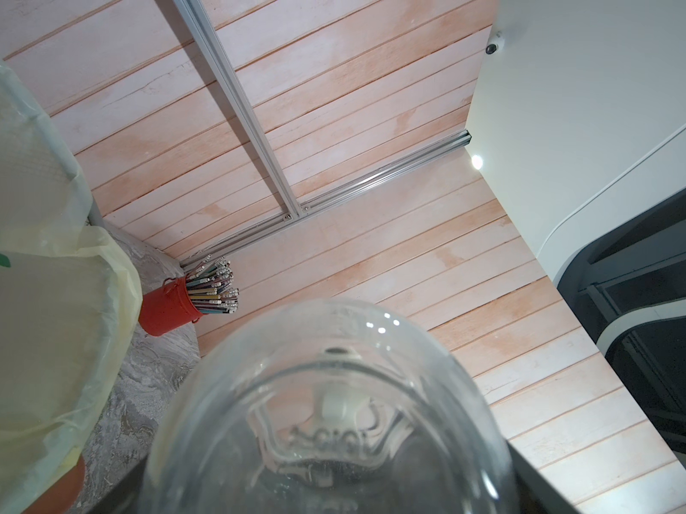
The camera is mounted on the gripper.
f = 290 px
From the viewpoint of this photo, the spot at 194,236 is 766 millimeters away.
In this image, the depth of the spot at 148,336 is roughly 572 millimeters.
Of the spot at 44,425 and the spot at 506,314, the camera is farther from the spot at 506,314.
In the real scene, the spot at 323,84 and the spot at 194,236 are separated by 487 millimeters, point to point.
The distance separating the spot at 625,474 and the spot at 148,336 is roughly 1063 millimeters.
For the spot at 323,84 versus the spot at 672,66, the deeper object is the spot at 672,66.
The spot at 625,474 has a depth from the camera of 641 millimeters.
